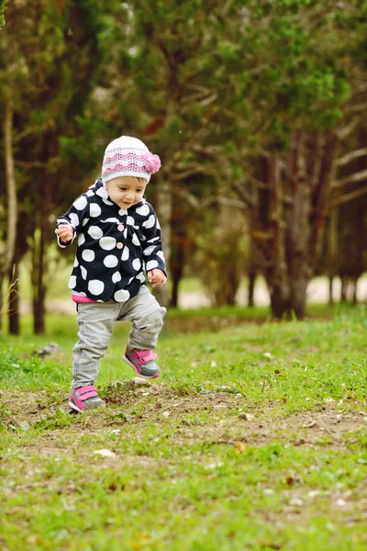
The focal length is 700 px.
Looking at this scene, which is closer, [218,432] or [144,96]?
[218,432]

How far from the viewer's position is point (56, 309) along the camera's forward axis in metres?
17.8

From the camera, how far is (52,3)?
10.8 m

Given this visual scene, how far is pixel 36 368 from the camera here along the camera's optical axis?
605 centimetres

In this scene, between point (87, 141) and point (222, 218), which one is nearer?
point (87, 141)

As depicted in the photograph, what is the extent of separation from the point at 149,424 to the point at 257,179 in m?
10.9

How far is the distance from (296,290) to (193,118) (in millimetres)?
4451

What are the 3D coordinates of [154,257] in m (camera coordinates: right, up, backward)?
(-0.20, 0.12, -4.78)

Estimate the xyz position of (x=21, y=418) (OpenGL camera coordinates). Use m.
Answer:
(-1.06, -0.93, -4.54)

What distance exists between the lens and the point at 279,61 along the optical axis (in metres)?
9.80

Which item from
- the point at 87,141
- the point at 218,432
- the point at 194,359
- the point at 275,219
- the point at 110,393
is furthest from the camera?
the point at 275,219

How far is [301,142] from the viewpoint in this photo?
13.3 meters

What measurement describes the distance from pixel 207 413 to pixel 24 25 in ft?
28.3

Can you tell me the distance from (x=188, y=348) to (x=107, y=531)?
5.50 meters

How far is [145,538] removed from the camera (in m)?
2.81

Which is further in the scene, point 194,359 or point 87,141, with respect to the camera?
point 87,141

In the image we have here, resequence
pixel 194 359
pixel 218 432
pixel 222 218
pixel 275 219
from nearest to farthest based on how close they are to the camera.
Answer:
pixel 218 432, pixel 194 359, pixel 275 219, pixel 222 218

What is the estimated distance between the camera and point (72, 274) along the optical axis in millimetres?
4613

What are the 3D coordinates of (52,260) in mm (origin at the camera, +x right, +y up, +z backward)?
(-2402, 278, -12781)

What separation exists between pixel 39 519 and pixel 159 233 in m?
2.35

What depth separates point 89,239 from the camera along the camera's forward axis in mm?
4559

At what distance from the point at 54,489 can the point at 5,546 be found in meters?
0.48

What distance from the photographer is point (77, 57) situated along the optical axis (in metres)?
11.3
